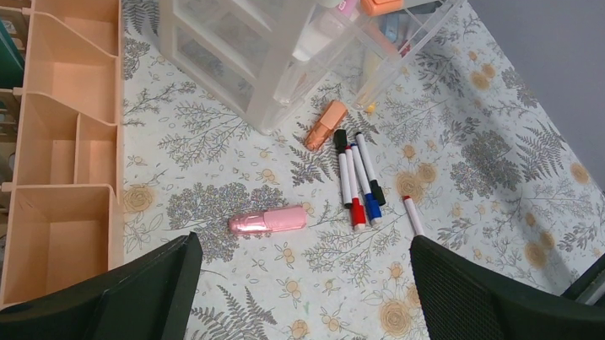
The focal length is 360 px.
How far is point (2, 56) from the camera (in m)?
0.269
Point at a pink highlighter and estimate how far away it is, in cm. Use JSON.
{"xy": [285, 218], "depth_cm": 39.9}
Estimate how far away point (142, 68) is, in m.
0.419
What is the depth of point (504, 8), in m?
0.714
